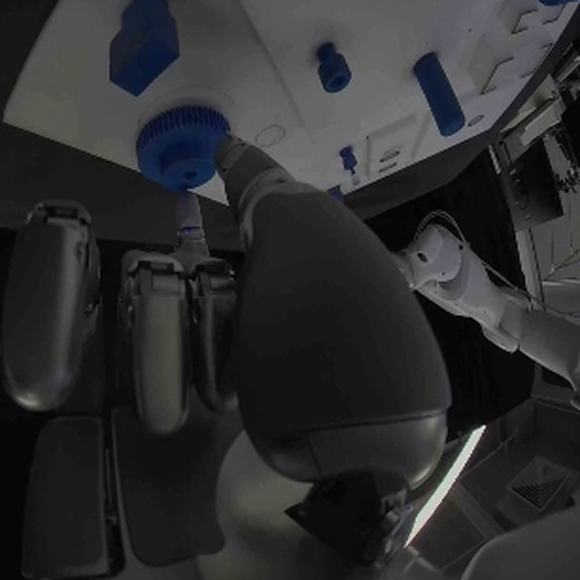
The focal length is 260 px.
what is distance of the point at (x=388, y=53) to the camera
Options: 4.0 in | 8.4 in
4.0 in
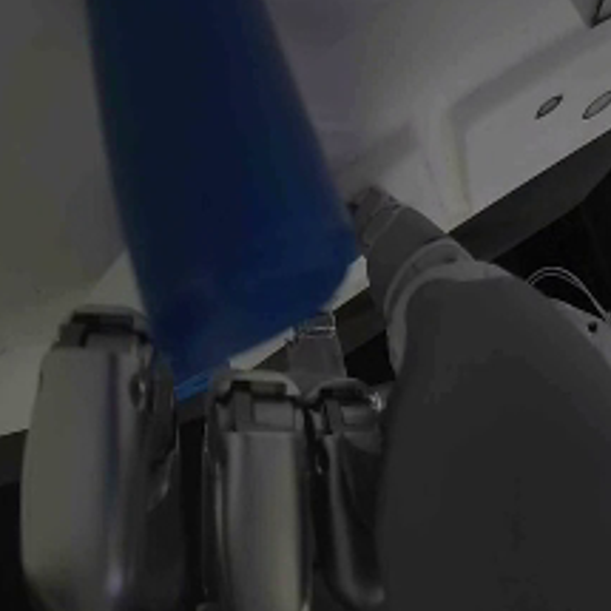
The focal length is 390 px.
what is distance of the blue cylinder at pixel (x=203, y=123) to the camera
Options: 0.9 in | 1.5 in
0.9 in
